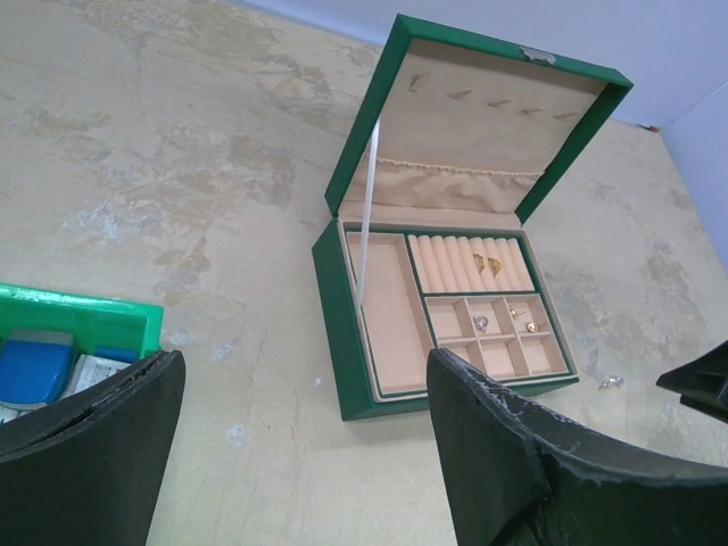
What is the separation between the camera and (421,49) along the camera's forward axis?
0.355 m

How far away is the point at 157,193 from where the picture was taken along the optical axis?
17.37 inches

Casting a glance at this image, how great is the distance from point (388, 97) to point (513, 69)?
0.340 ft

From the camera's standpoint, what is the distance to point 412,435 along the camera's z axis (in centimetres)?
44.5

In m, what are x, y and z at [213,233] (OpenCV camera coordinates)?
(-0.141, -0.037, 0.448)

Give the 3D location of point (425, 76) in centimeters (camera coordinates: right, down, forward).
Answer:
(4.7, -15.0, 37.7)

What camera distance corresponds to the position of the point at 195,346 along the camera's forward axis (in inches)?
15.54

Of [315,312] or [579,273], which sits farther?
[579,273]

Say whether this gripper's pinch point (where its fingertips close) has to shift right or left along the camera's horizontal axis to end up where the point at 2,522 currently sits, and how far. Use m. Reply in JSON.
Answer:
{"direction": "left", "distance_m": 0.030}

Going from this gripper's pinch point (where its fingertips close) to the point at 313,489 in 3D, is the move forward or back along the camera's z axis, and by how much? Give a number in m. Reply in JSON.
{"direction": "forward", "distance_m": 0.239}

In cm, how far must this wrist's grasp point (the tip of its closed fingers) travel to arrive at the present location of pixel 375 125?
27.0

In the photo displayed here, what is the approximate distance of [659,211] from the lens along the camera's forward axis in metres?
0.803

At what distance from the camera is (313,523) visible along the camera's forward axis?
374 mm

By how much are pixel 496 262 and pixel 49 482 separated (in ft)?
1.549

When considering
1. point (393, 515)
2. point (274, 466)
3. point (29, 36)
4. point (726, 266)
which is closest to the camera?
point (274, 466)

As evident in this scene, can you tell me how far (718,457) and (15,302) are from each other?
2.421 feet

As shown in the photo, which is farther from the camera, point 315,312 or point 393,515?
point 315,312

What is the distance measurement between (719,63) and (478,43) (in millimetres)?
698

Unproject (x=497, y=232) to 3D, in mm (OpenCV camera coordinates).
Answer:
(139, -42, 523)

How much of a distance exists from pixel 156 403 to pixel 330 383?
321mm

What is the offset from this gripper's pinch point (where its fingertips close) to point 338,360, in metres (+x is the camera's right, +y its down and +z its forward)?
(-0.005, 0.050, 0.283)

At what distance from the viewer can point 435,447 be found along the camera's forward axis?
1.472 feet

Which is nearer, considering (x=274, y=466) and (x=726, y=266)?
(x=274, y=466)

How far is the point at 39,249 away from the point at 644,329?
2.259ft

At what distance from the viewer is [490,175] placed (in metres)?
0.490

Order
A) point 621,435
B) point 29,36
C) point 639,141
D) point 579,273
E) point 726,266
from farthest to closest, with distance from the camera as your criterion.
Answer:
point 639,141 > point 726,266 > point 579,273 > point 621,435 > point 29,36

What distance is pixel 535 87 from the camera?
1.375ft
